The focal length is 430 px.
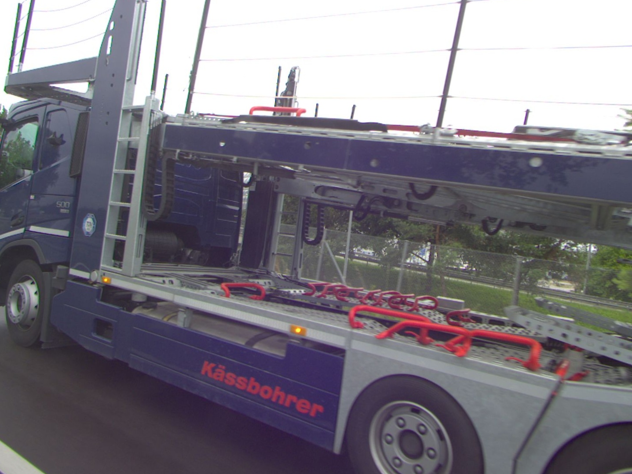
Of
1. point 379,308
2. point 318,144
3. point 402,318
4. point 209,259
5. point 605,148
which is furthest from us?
point 209,259

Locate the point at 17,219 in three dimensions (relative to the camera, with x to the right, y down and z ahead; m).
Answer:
(-3.28, -0.19, 4.86)

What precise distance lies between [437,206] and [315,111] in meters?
2.37

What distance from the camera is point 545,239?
162 inches

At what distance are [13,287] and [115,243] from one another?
6.02 ft

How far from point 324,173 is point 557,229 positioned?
251cm

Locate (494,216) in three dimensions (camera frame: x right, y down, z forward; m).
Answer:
(1.86, -0.21, 4.47)

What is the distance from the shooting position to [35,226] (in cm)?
460

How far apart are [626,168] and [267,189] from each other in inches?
171

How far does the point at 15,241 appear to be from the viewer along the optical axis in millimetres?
4759

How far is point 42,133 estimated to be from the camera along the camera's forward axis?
4.76 m

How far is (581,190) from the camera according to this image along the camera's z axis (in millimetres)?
1979

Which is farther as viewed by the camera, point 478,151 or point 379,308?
point 379,308

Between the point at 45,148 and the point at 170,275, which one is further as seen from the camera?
the point at 45,148

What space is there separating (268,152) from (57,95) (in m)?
3.86

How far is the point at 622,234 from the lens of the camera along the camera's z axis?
387cm

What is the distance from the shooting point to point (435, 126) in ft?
7.98

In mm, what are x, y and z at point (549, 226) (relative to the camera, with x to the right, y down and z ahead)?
(2312, -99, 4246)

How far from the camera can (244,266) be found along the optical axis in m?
5.58

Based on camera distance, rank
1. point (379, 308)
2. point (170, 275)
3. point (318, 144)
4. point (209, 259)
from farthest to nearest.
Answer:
point (209, 259) > point (379, 308) > point (170, 275) > point (318, 144)

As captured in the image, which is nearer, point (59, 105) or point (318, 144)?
point (318, 144)

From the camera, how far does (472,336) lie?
4354 mm

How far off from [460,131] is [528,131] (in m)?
0.34
